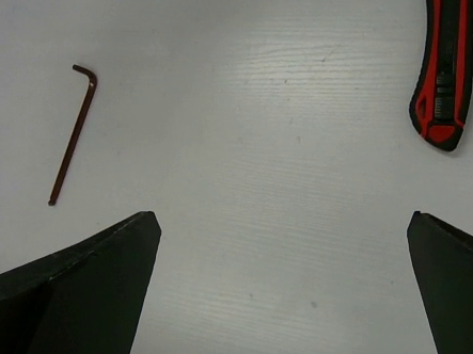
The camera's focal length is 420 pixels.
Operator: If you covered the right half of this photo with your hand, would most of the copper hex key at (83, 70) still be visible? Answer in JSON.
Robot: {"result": "yes"}
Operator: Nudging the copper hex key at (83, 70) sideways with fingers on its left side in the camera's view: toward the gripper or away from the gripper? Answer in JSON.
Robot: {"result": "toward the gripper"}
